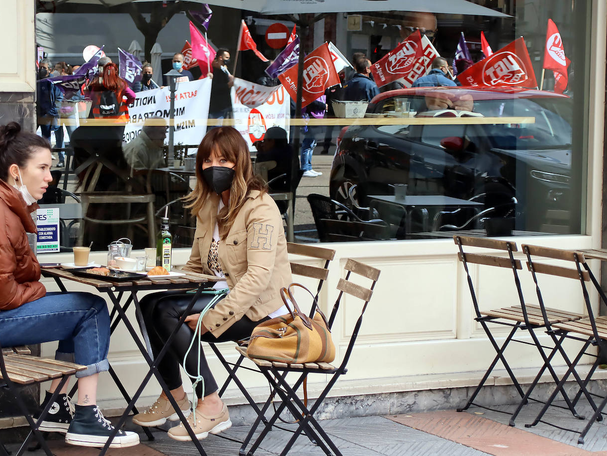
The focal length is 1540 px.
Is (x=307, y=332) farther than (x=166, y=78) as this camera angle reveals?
No

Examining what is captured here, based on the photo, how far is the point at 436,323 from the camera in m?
9.76

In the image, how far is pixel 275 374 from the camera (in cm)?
672

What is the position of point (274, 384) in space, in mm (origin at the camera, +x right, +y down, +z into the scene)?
(-130, 689, 6808)

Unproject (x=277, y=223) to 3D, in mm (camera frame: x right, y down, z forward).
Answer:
(-124, -20, 7382)

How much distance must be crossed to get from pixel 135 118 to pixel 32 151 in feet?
8.07

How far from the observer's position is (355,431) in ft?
28.4

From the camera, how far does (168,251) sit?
24.8 feet

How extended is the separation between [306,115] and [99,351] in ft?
11.5

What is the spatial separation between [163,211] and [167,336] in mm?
2254

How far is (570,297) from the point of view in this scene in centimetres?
1027

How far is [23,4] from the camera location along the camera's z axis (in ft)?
25.7

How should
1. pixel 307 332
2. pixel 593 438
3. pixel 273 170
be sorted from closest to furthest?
pixel 307 332 → pixel 593 438 → pixel 273 170

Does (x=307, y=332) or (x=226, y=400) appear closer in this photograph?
(x=307, y=332)

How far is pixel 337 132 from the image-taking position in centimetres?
1013

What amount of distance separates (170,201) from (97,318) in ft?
8.31

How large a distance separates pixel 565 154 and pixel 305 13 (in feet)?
6.75

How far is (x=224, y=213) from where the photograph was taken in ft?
24.8

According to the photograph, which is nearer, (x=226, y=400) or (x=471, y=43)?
(x=226, y=400)

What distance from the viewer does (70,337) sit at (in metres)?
7.06

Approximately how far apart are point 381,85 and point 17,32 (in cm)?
311

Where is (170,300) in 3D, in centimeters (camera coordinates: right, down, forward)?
(-63, 34, 732)

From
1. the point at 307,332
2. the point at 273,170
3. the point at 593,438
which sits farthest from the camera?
the point at 273,170
